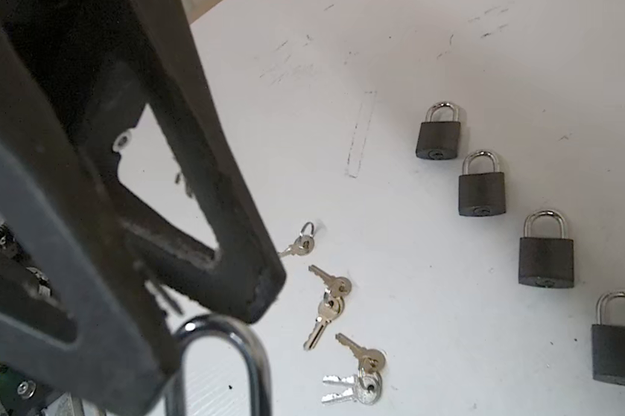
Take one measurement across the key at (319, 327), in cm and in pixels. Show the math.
Physical size ≈ 4.2 cm
Edge pixels: (306, 350), (337, 296)
Size in the image = sqrt((337 - 306)^2 + (350 - 296)^2) = 62 px
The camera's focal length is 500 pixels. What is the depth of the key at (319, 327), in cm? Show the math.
Distance from the camera = focal length * physical size / size in the image = 500 * 4.2 / 62 = 33.9 cm
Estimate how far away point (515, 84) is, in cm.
40.8
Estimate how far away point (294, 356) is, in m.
0.353
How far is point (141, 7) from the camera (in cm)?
11.2
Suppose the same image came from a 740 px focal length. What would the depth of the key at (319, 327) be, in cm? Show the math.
Distance from the camera = focal length * physical size / size in the image = 740 * 4.2 / 62 = 50.1 cm
